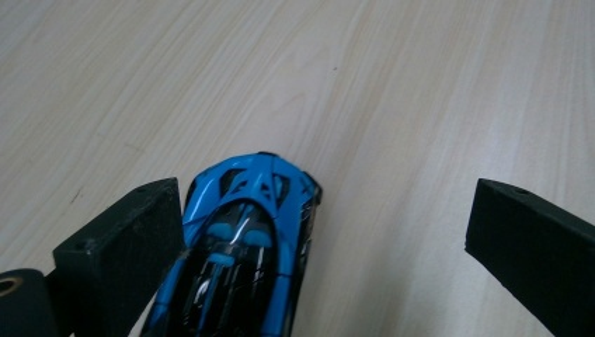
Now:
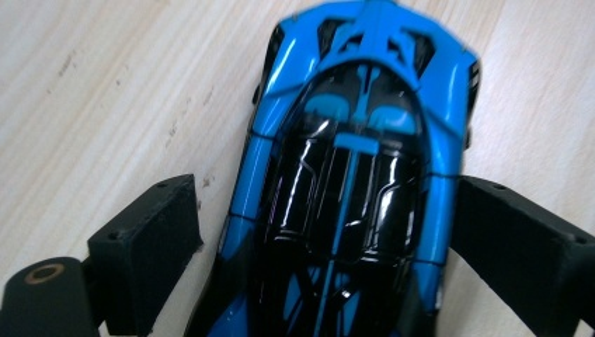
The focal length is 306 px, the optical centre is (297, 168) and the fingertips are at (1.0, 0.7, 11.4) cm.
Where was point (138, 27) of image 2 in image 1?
[123, 168]
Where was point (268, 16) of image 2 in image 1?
[205, 159]
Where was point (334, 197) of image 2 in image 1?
[204, 296]
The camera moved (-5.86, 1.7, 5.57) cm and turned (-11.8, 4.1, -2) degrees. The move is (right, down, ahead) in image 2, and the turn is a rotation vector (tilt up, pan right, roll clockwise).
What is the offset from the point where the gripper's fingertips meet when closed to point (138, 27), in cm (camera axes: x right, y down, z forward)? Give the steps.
In image 1: (123, 168)
Lens distortion: small
Without the rotation = (123, 168) rotated by (11.8, -4.1, 2) degrees = (89, 96)
Shift in y = 96 - 27 = 69 px
Pixels from centre = 96 - 168 = -72 px
Depth = (focal length * move down - pixels from centre * move ahead) / shift = (306 * 1.7 - (-72) * 5.57) / 69 = (520.2 - (-401.04)) / 69 = 921.24 / 69 = 13.4 cm
Right of the camera = (x - centre x) * depth / focal length = (138 - 297) * 13.4 / 306 = -7.0 cm
Down from the camera = (y - centre y) * depth / focal length = (27 - 168) * 13.4 / 306 = -6.2 cm
From the fingertips = (right, down, depth) - fingertips = (-7.0, -6.2, 13.4) - (1.0, 0.7, 11.4) = (-8.0, -6.9, 2.0) cm
Would closing now pinch that exact spot? no
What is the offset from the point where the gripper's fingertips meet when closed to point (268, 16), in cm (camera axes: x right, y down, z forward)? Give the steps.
In image 1: (205, 159)
Lens distortion: small
Without the rotation = (205, 159) rotated by (11.8, -4.1, 2) degrees = (179, 90)
Shift in x = 179 - 268 = -89 px
Pixels from centre = 179 - 297 = -118 px
Depth = (focal length * move right - pixels from centre * move ahead) / shift = (306 * (-5.86) - (-118) * 5.57) / (-89) = (-1793.16 - (-657.26)) / (-89) = -1135.9 / (-89) = 12.8 cm
Right of the camera = (x - centre x) * depth / focal length = (268 - 297) * 12.8 / 306 = -1.2 cm
Down from the camera = (y - centre y) * depth / focal length = (16 - 168) * 12.8 / 306 = -6.4 cm
From the fingertips = (right, down, depth) - fingertips = (-1.2, -6.4, 12.8) - (1.0, 0.7, 11.4) = (-2.2, -7.1, 1.4) cm
Would closing now pinch that exact spot? no
